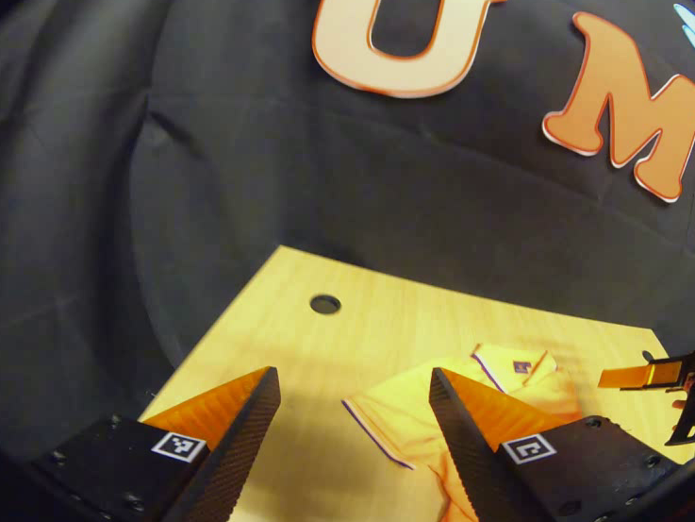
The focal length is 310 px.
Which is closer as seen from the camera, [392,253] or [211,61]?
[211,61]

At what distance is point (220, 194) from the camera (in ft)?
1.80

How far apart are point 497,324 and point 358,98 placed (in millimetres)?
532

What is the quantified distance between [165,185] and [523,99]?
661mm

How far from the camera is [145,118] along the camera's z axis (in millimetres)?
408

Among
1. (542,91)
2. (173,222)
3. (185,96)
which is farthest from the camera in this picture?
(173,222)

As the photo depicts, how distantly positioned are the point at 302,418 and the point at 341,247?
39.5 cm

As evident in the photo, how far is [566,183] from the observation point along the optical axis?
0.41m

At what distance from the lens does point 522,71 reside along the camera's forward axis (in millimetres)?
318

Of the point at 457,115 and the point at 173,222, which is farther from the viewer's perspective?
the point at 173,222

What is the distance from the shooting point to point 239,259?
638 millimetres

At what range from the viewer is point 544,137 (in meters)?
0.38

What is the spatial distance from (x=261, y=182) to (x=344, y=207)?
6.79 inches

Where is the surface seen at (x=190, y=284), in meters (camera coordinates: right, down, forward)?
(-0.362, 0.066, 0.627)

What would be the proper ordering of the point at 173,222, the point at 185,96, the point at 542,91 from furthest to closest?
the point at 173,222 → the point at 185,96 → the point at 542,91

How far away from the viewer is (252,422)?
107mm

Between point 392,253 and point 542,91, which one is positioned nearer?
point 542,91

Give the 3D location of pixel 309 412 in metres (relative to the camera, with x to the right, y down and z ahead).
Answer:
(-0.046, 0.206, 0.319)

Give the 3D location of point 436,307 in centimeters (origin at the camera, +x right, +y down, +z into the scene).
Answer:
(16.7, 10.1, 54.8)

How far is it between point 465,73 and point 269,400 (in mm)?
512

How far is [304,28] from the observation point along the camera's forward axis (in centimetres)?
37.4

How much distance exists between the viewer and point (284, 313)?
0.46m

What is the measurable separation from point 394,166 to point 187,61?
1.471 ft
